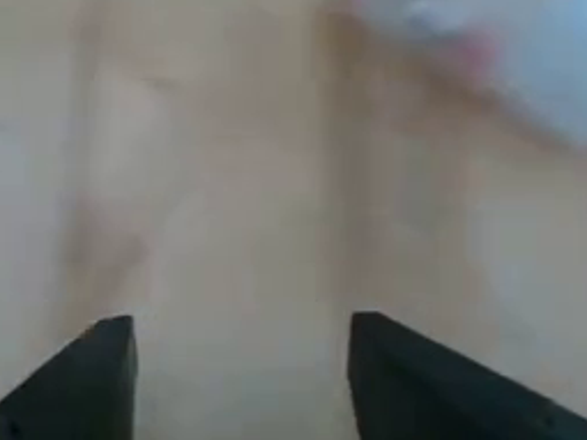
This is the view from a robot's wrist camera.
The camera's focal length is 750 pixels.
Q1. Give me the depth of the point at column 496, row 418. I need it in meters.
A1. 0.075 m.

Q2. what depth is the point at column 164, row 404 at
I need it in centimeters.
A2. 11.8 cm.

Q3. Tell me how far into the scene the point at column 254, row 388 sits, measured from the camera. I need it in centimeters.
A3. 12.1 cm.

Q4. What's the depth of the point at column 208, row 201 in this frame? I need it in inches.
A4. 5.3 in.

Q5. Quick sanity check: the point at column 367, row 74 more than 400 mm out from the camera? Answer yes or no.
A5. No.

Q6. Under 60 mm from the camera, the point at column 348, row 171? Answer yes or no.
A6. No.

